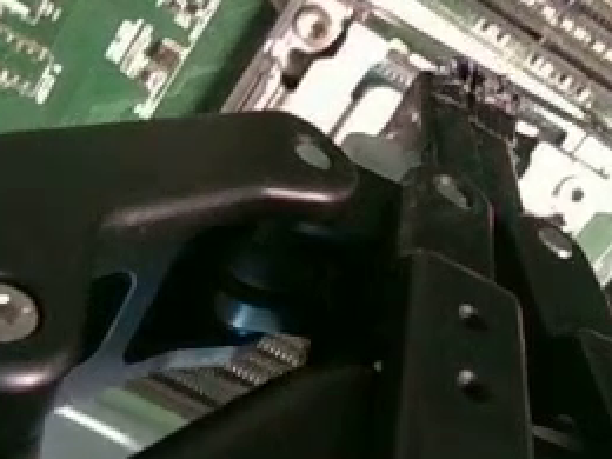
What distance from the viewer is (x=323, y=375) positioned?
0.288 feet

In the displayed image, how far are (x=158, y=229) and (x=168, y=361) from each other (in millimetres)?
22

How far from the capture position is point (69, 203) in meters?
0.088

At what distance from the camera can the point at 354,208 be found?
4.53 inches

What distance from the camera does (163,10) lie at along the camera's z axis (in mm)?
197

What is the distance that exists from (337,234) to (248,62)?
3.93 inches

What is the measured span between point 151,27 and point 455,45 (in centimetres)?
6.5

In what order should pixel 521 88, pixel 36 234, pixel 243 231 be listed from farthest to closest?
1. pixel 521 88
2. pixel 243 231
3. pixel 36 234

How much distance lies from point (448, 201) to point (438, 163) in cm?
1.2

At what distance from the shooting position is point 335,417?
0.084m

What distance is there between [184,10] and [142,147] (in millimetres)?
104

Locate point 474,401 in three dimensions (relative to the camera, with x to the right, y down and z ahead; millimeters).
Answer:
(15, 15, 83)

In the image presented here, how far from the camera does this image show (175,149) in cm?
10.2

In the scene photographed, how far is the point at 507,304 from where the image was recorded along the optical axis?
97 millimetres

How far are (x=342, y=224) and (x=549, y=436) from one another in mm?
35

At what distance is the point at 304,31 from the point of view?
0.192 m

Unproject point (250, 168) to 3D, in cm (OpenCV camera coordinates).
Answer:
(-0.6, -0.7, 10.5)

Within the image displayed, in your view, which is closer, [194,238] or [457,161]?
[194,238]

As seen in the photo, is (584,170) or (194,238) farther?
(584,170)

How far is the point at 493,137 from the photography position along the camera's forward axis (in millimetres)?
145

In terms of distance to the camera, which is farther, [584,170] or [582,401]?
[584,170]

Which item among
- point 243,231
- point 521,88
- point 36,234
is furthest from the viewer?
point 521,88

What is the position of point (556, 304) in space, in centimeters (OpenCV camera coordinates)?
(3.0, 0.9, 10.9)
